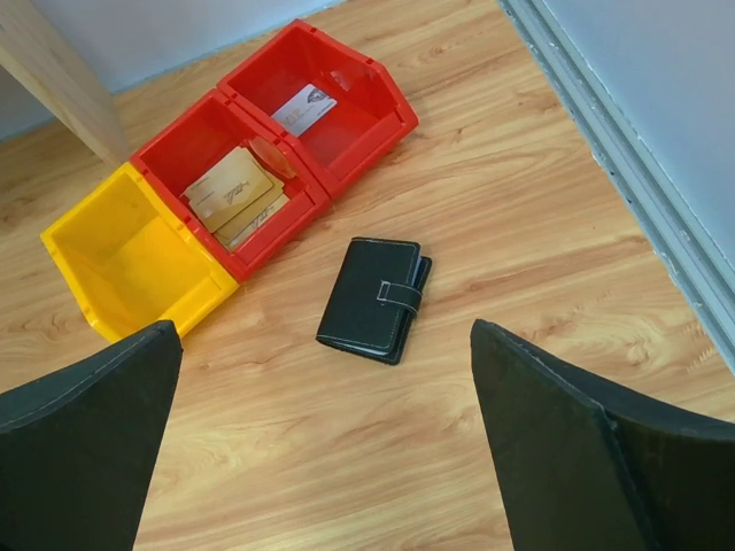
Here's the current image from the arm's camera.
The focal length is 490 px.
teleop here, will the card holder fit between the pads at 4.7 inches open?
=> yes
What's the z-distance of the card holder from the camera, in inches? Say it as you would aloud.
=> seventeen inches
